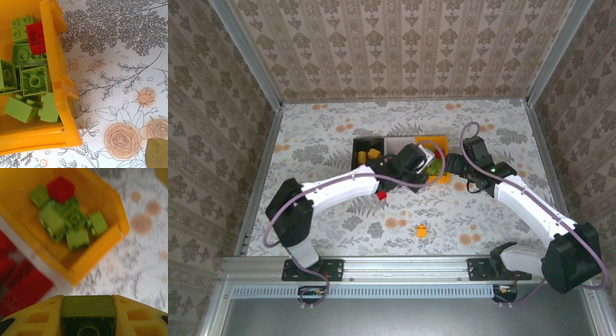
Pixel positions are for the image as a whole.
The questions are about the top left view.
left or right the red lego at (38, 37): left
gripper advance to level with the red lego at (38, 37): 15.5 cm
